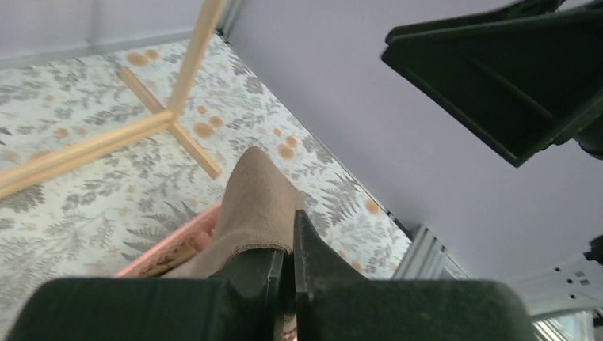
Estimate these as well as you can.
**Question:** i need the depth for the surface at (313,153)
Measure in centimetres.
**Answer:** 79.5

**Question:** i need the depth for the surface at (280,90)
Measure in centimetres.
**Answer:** 87.4

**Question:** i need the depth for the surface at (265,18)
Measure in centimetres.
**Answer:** 84.8

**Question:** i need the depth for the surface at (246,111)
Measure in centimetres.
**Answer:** 76.1

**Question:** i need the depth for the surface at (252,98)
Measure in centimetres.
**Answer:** 79.6

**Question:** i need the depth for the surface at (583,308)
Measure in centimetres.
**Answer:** 42.2

